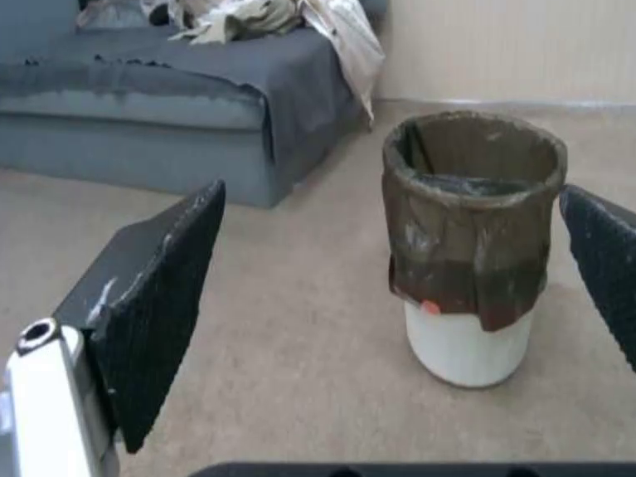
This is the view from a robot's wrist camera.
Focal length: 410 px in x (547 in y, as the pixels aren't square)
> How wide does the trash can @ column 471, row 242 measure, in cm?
21.1 cm.
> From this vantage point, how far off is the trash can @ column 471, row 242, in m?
0.497 m.
